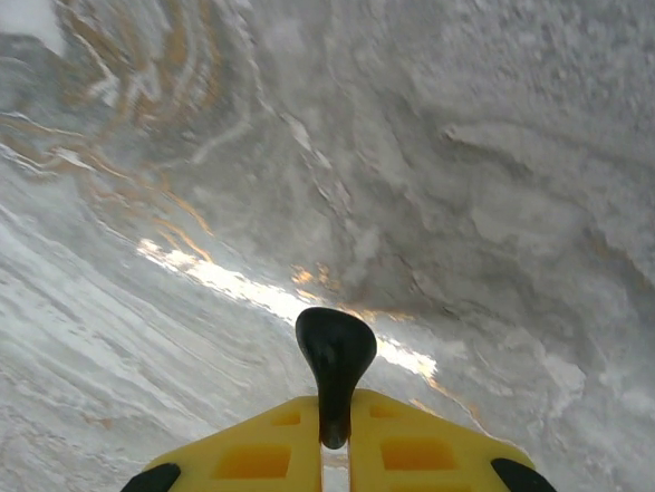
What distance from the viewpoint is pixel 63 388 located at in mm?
150

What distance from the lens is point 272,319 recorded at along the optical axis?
0.12 m

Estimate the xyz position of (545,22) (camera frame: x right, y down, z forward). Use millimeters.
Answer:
(44, -46, 88)

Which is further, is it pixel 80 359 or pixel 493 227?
pixel 80 359

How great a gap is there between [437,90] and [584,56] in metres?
0.03

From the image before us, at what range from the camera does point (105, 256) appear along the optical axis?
0.422 feet

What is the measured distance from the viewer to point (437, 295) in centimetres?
11.1

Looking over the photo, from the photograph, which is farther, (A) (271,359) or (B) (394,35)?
(A) (271,359)

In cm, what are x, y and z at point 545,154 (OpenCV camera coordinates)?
(4.8, -2.0, 9.5)

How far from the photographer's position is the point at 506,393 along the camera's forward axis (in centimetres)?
11.5

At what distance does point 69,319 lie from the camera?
0.14 m

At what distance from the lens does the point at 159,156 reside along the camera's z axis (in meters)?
0.12

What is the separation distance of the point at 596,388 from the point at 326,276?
0.245ft

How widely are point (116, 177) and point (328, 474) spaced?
10.9 cm

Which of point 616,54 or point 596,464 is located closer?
point 616,54

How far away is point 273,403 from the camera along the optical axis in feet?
0.43

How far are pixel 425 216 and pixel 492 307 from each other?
1.13 inches

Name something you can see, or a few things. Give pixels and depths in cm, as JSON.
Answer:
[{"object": "earbud", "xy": [334, 355], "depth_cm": 8.5}]
